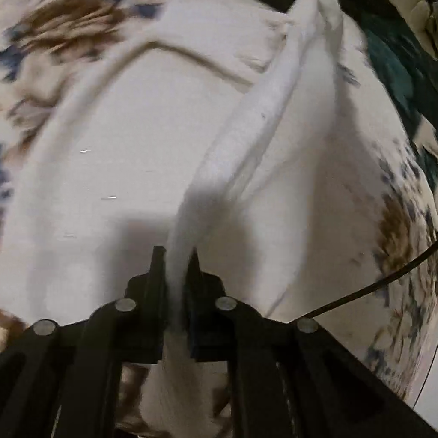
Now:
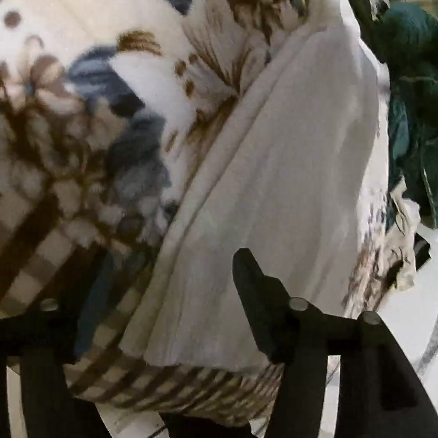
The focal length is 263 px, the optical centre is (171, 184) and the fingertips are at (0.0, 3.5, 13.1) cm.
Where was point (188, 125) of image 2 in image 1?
[18, 141]
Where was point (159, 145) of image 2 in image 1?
out of view
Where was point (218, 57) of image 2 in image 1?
[38, 94]
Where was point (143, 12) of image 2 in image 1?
out of view
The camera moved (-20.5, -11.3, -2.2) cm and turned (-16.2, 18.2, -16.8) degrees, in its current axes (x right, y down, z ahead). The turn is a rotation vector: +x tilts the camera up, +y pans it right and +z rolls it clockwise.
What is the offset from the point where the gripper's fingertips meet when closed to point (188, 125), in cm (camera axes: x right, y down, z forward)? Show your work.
Match in image 1: (18, 141)
Lens distortion: too large to triangulate
Depth ≈ 17.2 cm
Right of the camera = (x − centre x) × depth / focal length = (188 − 171) × 17.2 / 263 = 1.1 cm
Down from the camera = (y − centre y) × depth / focal length = (125 − 184) × 17.2 / 263 = -3.9 cm
Offset = (right, down, depth) − fingertips = (1.1, -3.9, 17.2) − (0.0, 3.5, 13.1) = (1.1, -7.4, 4.1) cm
Between the fingers? no
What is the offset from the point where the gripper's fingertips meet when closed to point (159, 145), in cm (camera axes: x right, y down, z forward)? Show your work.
Match in image 1: out of view, so can't triangulate
Depth ≈ 16.1 cm
Right of the camera = (x − centre x) × depth / focal length = (159 − 171) × 16.1 / 263 = -0.7 cm
Down from the camera = (y − centre y) × depth / focal length = (145 − 184) × 16.1 / 263 = -2.4 cm
Offset = (right, down, depth) − fingertips = (-0.7, -2.4, 16.1) − (0.0, 3.5, 13.1) = (-0.7, -5.9, 3.0) cm
Between the fingers? no
